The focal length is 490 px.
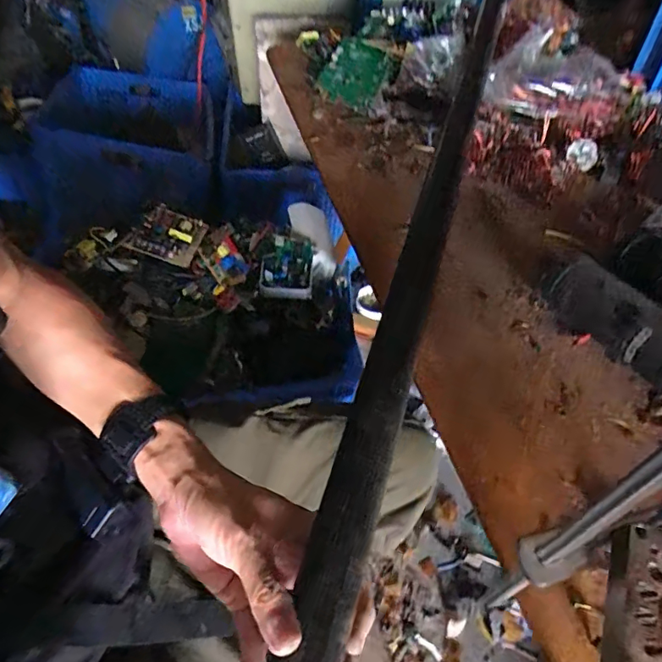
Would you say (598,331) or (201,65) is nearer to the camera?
(598,331)

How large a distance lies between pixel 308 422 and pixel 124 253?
1.524 feet

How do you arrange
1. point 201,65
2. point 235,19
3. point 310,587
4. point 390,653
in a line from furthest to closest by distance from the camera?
point 201,65 > point 235,19 > point 390,653 > point 310,587

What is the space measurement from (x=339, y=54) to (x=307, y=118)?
13.7 centimetres

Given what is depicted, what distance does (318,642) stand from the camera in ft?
0.842

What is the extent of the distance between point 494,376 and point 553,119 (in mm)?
418

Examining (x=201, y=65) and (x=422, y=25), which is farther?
(x=201, y=65)

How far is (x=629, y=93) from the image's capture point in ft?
2.379

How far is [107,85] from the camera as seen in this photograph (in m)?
1.915

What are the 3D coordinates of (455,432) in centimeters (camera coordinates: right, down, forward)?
(10.0, 8.1, 39.4)

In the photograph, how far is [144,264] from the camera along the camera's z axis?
80.1 cm

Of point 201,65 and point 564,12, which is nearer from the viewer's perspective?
point 564,12

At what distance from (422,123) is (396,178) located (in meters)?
0.151

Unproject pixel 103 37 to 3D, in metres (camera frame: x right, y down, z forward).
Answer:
(-0.847, -1.093, 1.830)

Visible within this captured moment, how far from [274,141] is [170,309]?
85.5cm

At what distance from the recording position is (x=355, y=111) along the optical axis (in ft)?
2.315

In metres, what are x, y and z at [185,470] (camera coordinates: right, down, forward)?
(-0.095, 0.091, 0.321)

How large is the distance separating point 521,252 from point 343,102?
36.3 centimetres

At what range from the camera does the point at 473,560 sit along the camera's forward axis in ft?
3.288

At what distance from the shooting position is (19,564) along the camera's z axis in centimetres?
36.2

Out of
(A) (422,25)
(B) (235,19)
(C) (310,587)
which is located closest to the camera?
(C) (310,587)

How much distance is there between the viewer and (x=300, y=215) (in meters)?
1.043

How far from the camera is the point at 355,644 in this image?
10.72 inches
